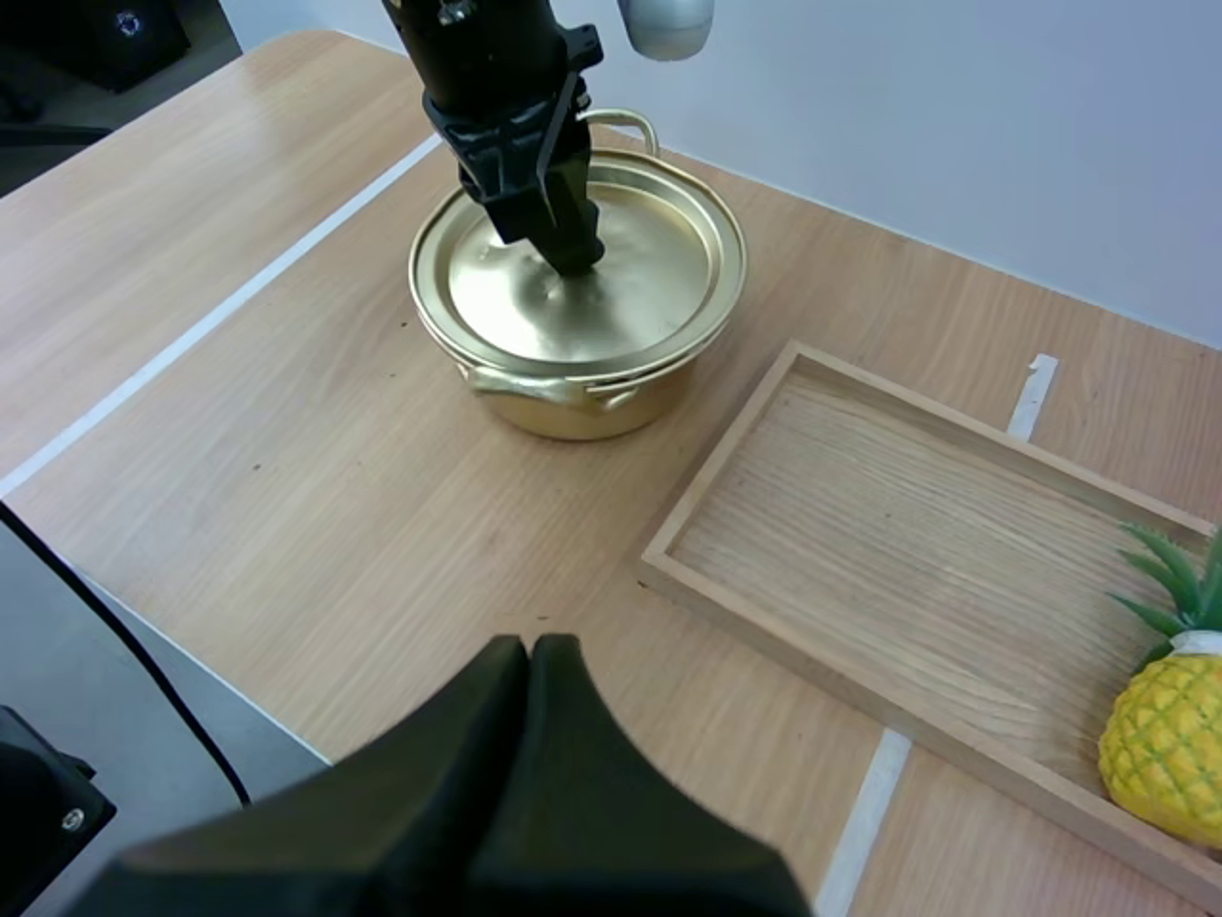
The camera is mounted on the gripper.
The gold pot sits 34.1 cm from the camera.
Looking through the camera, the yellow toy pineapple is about 25.8 cm away.
